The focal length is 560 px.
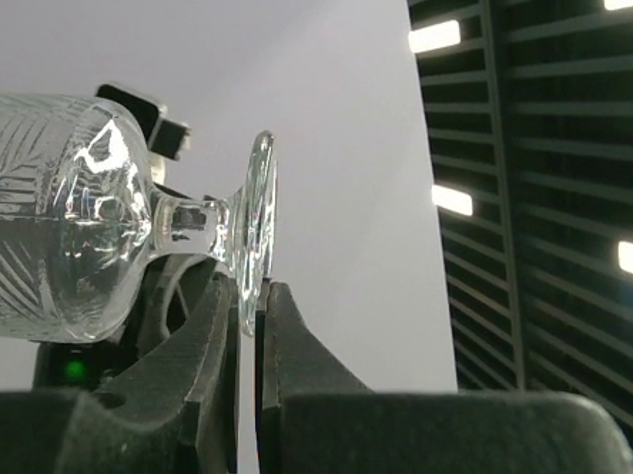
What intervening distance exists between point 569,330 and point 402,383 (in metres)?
1.917

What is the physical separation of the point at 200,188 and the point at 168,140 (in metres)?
0.416

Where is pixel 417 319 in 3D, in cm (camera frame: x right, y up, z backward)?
(15.3, -12.6, -87.2)

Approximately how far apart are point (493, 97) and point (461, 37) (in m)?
0.418

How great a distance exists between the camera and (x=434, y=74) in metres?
3.034

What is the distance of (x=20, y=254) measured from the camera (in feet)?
0.414

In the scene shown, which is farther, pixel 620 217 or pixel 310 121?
pixel 620 217

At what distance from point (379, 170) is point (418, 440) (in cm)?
79.3

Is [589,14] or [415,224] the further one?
[589,14]

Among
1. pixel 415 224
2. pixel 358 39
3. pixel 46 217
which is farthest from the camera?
pixel 415 224

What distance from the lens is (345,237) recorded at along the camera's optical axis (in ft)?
2.699

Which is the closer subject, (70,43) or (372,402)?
(372,402)

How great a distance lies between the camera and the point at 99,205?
0.135m

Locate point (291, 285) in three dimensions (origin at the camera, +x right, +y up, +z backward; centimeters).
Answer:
(-3.7, -7.0, -82.0)

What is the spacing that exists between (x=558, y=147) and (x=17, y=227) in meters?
2.420

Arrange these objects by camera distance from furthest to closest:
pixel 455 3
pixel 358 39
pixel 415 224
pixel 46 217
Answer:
1. pixel 455 3
2. pixel 415 224
3. pixel 358 39
4. pixel 46 217

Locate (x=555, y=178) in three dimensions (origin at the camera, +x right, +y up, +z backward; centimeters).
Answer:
(97.5, 24.1, -234.4)

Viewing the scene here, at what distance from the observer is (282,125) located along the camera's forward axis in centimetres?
77.5

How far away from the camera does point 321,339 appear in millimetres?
848

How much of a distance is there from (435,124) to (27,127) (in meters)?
3.204

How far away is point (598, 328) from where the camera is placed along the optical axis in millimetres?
2344

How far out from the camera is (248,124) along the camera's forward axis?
76.6cm

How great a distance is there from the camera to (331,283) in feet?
2.730
